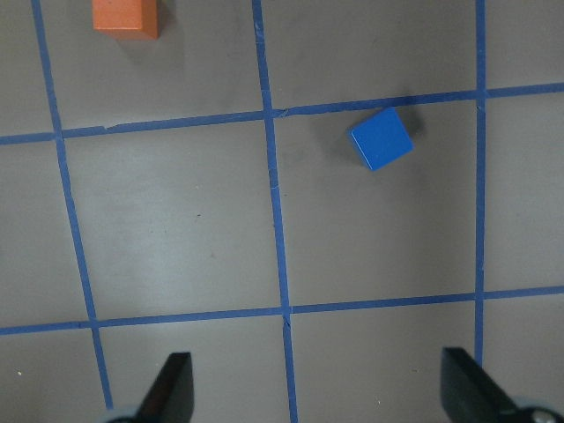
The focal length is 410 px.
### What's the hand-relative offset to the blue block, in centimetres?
Right by 8.7 centimeters, up by 10.3 centimeters, forward by 27.2 centimeters

